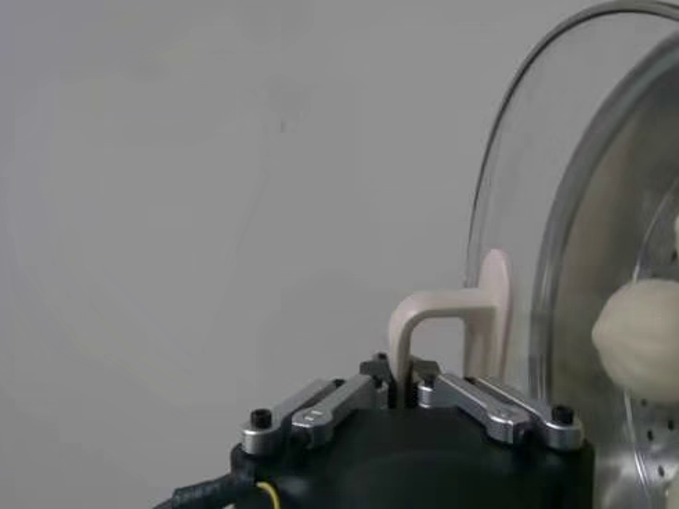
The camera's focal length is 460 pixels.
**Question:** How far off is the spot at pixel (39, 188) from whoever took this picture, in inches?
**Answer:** Roughly 21.3 in

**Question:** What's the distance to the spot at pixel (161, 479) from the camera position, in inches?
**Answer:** Roughly 21.9 in

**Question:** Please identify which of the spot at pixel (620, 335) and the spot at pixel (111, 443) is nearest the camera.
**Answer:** The spot at pixel (620, 335)

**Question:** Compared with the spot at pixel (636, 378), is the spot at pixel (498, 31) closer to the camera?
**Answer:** No

